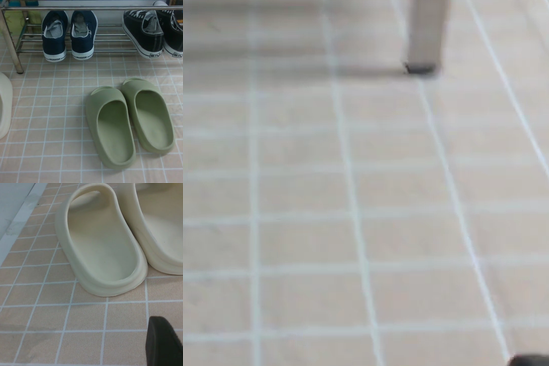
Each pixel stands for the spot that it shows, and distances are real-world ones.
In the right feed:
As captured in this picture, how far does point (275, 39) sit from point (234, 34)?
2.7 cm

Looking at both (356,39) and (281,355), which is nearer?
(281,355)

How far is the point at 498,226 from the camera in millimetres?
438

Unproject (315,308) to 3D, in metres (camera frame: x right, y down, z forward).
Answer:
(-0.021, 0.053, 0.387)

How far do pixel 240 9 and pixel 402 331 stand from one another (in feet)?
1.021

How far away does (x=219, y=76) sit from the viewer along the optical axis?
1.780ft

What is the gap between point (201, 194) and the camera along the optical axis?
0.447 meters

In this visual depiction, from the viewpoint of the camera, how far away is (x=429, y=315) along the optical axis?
387 millimetres

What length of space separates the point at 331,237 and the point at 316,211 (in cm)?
2.0

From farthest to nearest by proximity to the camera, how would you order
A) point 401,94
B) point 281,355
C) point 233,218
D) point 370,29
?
point 370,29, point 401,94, point 233,218, point 281,355

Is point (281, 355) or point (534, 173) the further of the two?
point (534, 173)

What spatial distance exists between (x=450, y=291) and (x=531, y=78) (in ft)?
0.627

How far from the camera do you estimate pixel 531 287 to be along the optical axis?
1.326ft

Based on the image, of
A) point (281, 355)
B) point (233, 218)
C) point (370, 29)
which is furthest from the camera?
point (370, 29)

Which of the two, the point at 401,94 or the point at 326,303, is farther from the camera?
the point at 401,94

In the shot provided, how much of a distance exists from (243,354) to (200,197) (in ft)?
0.359

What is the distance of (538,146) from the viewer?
0.491 metres

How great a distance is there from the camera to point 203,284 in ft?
1.298

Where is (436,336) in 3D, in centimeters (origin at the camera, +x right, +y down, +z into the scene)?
(2.8, 6.1, 37.8)

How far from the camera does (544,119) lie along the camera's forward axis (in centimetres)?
51.3

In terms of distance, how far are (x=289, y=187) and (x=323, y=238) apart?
4.3cm

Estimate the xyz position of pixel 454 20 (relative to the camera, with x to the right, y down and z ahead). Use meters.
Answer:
(0.054, -0.103, 0.605)

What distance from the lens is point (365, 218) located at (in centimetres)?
43.8
